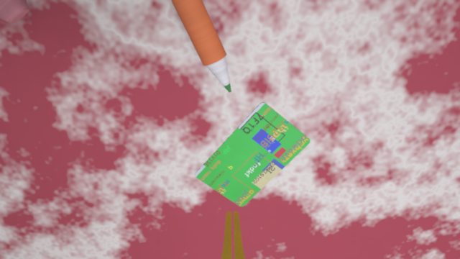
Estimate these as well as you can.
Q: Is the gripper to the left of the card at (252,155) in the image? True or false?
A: True
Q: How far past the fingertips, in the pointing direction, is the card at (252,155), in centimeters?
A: Around 12.6cm
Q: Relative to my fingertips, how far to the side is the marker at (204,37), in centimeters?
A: Left: 1.7cm
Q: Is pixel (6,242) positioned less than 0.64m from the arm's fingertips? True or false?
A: True
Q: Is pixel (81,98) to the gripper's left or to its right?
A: Left
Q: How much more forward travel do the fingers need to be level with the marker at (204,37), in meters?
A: Around 0.109m
